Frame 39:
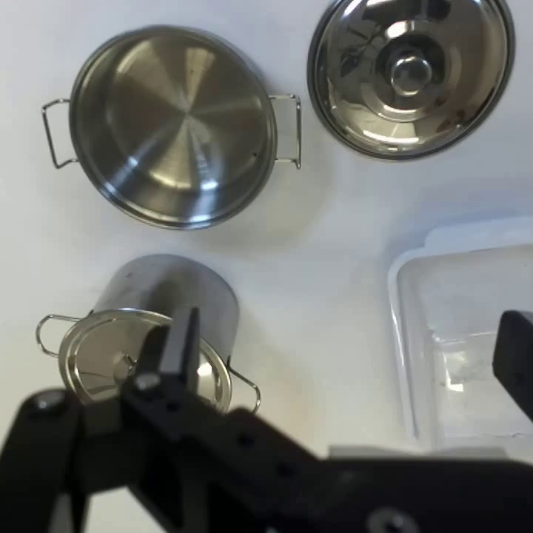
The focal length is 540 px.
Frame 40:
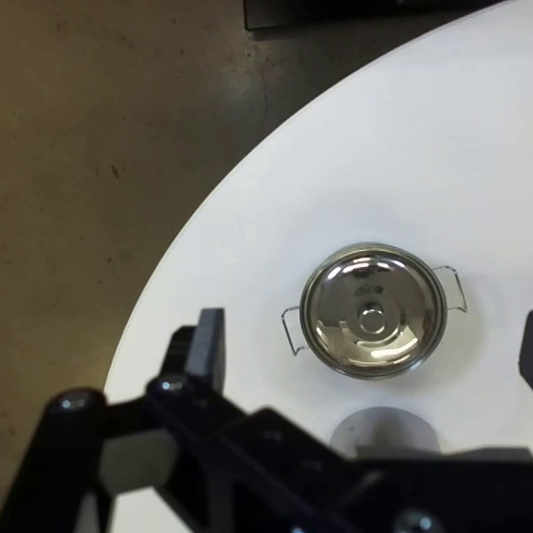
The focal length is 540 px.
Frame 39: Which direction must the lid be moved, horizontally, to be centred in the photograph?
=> Left.
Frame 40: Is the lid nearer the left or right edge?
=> Right.
